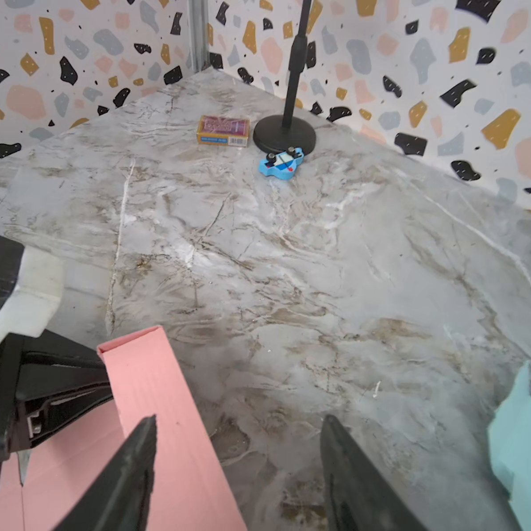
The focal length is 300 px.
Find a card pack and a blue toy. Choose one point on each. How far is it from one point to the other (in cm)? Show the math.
Card pack: pixel (224, 131), depth ≈ 52.2 cm
Blue toy: pixel (282, 164), depth ≈ 47.5 cm
Offset in the image plane ≈ 11.6 cm
Depth offset = 52.2 - 47.5 = 4.7 cm
Distance = √(offset in the image plane² + depth offset²) = √(11.6² + 4.7²) = 12.5 cm
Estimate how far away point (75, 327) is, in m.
0.32
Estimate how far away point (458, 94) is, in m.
0.47
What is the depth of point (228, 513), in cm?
14.0
